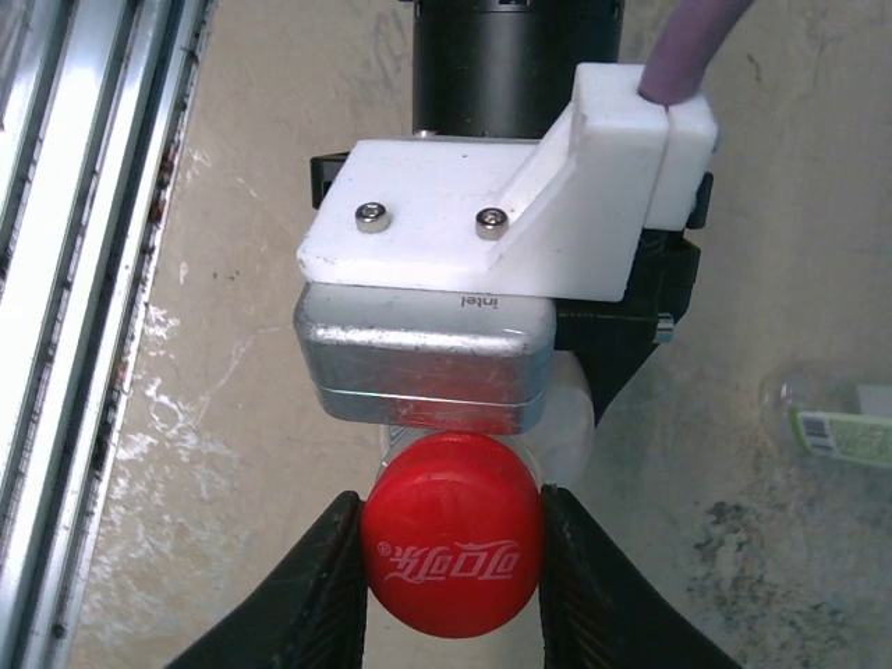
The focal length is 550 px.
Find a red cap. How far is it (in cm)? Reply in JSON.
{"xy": [453, 521], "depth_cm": 8.4}
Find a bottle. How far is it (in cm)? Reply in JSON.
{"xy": [838, 400], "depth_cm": 41.2}
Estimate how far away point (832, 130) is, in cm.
42.4
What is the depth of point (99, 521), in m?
0.282
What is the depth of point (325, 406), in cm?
9.6
